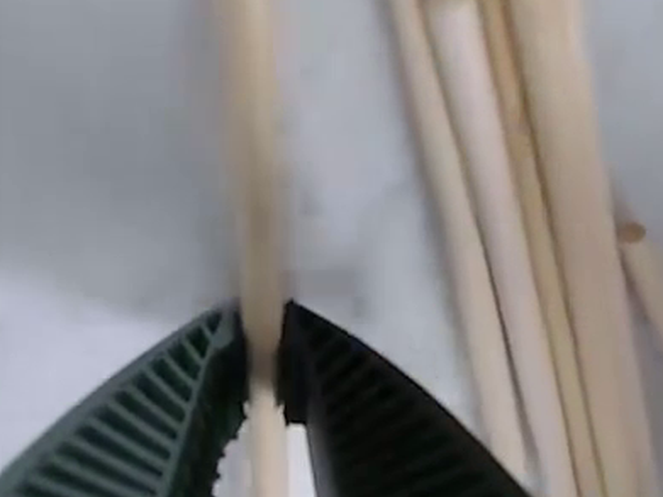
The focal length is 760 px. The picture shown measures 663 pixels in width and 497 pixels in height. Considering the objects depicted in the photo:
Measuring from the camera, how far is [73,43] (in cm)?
9.8

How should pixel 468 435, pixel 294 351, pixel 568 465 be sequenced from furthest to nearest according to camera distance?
pixel 568 465
pixel 294 351
pixel 468 435

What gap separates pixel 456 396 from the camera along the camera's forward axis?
135 millimetres

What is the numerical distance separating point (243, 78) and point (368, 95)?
0.060 feet

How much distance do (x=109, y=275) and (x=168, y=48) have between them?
4.0cm

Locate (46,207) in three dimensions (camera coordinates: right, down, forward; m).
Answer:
(-0.043, -0.006, 0.113)

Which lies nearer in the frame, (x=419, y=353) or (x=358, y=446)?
(x=358, y=446)

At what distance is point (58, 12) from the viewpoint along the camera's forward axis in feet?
0.31

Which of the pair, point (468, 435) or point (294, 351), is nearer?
point (468, 435)

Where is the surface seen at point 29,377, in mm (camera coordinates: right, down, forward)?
(-53, 23, 135)

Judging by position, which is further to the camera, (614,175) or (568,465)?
(568,465)

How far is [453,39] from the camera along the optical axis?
0.320 feet

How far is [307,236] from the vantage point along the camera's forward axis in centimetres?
11.7

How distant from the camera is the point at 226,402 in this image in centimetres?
11.4

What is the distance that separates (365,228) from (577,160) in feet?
0.10

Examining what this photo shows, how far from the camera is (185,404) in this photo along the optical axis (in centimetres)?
10.1

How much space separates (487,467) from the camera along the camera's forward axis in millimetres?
91

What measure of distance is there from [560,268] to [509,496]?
0.04m

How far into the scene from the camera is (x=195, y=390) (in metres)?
0.10

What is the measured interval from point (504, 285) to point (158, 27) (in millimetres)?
63

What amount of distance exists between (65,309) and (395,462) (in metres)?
0.06

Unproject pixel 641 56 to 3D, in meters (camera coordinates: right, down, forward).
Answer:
(0.042, -0.026, 0.104)

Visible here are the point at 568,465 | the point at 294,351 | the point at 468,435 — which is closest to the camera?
the point at 468,435
